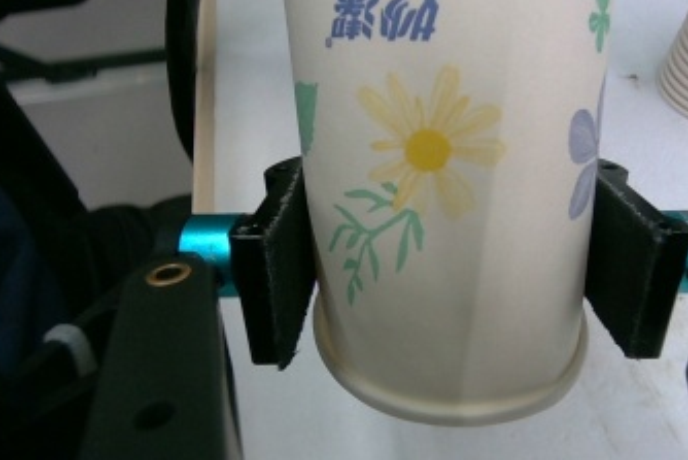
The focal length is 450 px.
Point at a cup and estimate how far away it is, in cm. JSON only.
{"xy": [450, 52], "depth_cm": 6.7}
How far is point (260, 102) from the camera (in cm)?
28.0
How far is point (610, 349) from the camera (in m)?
0.182
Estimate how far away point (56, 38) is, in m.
1.391
